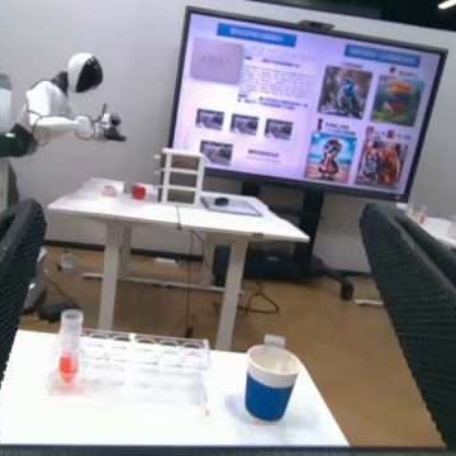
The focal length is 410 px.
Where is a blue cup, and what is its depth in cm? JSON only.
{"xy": [274, 365], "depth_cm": 61.7}
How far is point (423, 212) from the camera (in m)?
2.839
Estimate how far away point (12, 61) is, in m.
3.240
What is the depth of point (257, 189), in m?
3.300
